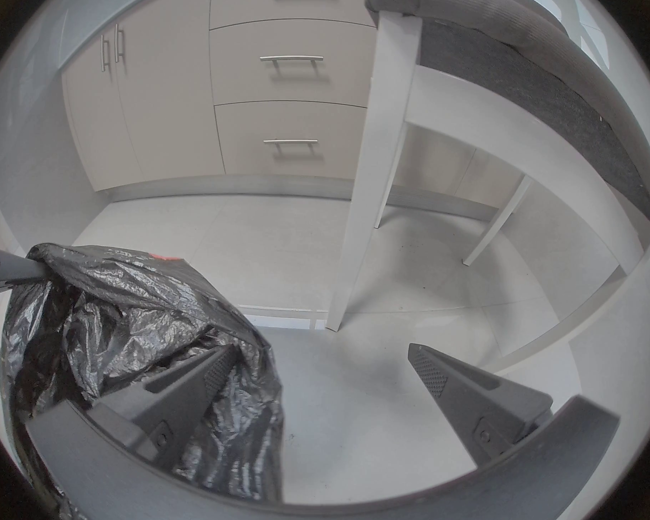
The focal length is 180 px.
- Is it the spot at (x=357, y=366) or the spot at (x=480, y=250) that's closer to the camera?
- The spot at (x=357, y=366)
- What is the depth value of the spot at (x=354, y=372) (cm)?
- 30.2 cm
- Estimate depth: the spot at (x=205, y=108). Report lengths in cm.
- 36.6 cm
